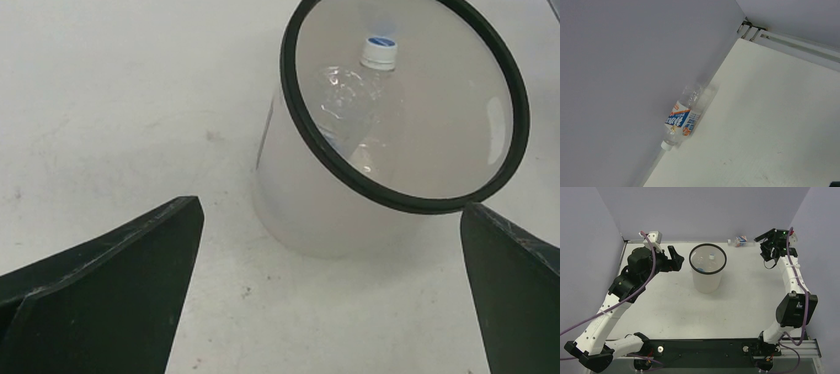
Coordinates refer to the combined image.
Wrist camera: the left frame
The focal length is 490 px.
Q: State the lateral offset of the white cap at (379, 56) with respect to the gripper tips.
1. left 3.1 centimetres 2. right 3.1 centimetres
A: 2
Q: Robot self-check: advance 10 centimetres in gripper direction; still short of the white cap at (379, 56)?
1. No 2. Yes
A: 2
